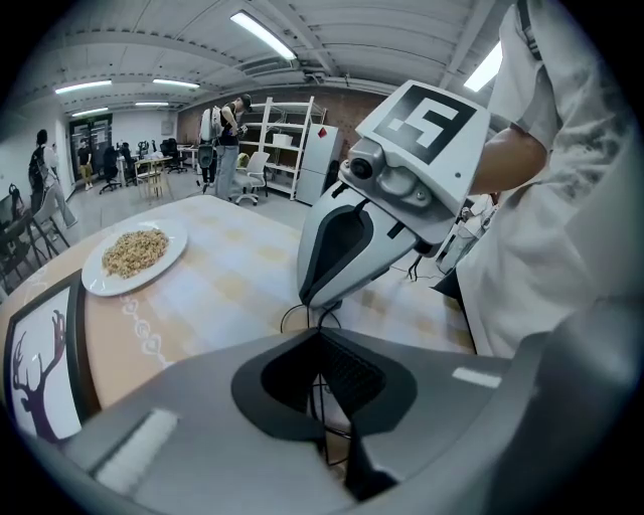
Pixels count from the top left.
Question: Estimate how far from the lens the spot at pixel 281,186 is. Report lengths in mm. Answer in JSON.
Answer: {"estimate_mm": 3068}

Question: What is the true 3D distance from the spot at pixel 362,118 to the spot at pixel 367,146? Report lengths in mm. Answer in JSON.
Answer: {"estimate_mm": 3517}

Question: Need depth of the spot at pixel 312,260 from the camera. Report lengths in mm. Answer in JSON.
Answer: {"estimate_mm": 138}

Question: Q: distance between the spot at pixel 261,171 and the spot at pixel 281,186? Report lengths in mm. Answer in JSON.
Answer: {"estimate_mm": 810}

Question: Which would the camera see as farther away: the spot at pixel 362,118 or the spot at pixel 229,283? Answer in JSON.
Answer: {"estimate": "spot at pixel 362,118"}

Question: Pick the nearer of the spot at pixel 261,171 and the spot at pixel 225,205. Answer in JSON.
Answer: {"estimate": "spot at pixel 225,205"}

Question: Tell me if the spot at pixel 367,146 is nearer to the camera than 70 mm. Answer in JSON.
Answer: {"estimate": false}

Question: In the actual world, the spot at pixel 229,283 is how far from the spot at pixel 225,205? Report lengths in mm. Answer in JSON.
Answer: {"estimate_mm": 221}

